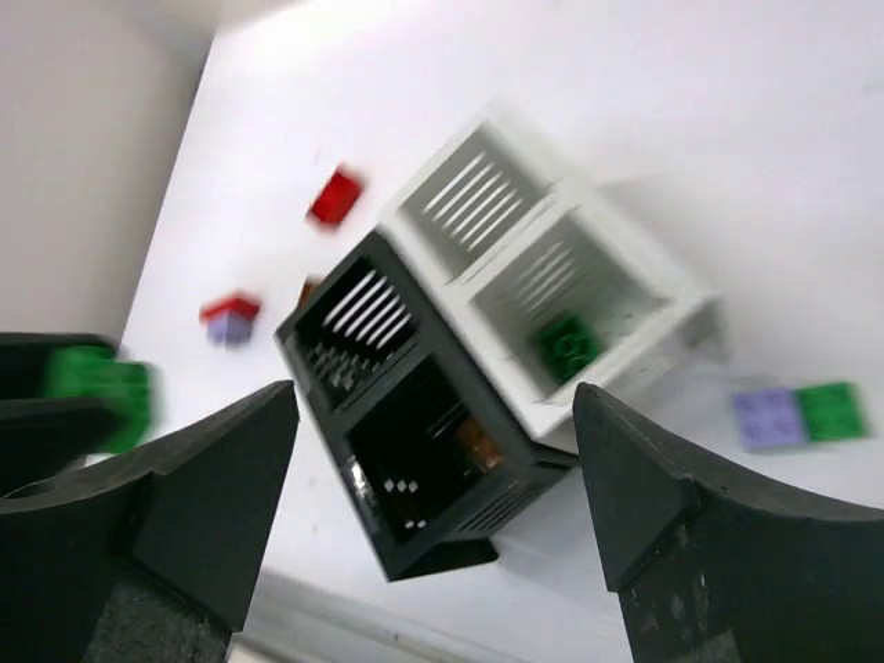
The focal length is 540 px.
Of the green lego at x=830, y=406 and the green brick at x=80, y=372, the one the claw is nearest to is the green brick.
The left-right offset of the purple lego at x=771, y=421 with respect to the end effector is 0.182 m to the right.
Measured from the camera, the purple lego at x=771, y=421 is 0.299 m away.
